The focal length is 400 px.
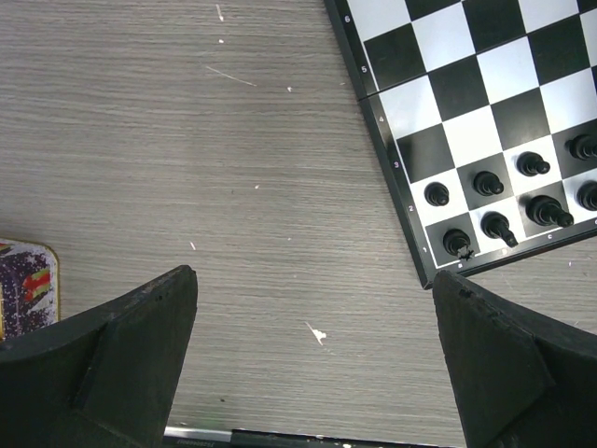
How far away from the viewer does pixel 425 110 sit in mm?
256

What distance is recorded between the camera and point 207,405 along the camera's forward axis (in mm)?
352

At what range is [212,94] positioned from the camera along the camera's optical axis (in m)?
0.286

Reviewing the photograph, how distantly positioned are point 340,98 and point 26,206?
25.7cm

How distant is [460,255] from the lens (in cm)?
25.6

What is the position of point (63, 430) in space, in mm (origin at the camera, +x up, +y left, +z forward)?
(-37, 42, 74)

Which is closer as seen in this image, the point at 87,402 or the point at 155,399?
the point at 87,402

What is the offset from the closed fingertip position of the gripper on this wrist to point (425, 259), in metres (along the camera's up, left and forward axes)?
(-0.006, -0.084, 0.131)

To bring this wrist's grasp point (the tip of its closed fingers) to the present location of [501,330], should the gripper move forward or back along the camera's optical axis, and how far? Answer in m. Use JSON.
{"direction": "back", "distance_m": 0.060}

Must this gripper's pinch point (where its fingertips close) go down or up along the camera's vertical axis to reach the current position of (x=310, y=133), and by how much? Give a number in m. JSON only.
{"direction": "up", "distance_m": 0.082}

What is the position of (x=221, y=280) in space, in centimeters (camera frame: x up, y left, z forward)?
(-4.4, 6.0, 32.1)

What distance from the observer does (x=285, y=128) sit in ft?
0.937

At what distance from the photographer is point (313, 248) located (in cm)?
30.6

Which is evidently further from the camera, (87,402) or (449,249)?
(449,249)

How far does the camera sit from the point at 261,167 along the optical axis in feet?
0.966

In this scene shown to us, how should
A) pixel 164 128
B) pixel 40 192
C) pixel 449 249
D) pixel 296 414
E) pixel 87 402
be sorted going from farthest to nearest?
pixel 296 414 → pixel 40 192 → pixel 164 128 → pixel 449 249 → pixel 87 402

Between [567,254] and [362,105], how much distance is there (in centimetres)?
18.6

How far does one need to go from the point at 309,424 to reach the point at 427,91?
0.931 ft

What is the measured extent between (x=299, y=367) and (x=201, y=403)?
95 mm

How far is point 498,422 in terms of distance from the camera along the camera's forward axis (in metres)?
0.092

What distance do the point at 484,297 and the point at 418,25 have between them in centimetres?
20.1

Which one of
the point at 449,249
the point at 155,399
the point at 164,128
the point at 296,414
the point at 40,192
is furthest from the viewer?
the point at 296,414

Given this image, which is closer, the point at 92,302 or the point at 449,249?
the point at 449,249

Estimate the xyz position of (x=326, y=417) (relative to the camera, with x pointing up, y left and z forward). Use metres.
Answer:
(-0.166, -0.024, 0.342)

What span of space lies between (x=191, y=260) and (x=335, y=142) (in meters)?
0.144

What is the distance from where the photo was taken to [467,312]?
0.110 m

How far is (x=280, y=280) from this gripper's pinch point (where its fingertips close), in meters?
0.169
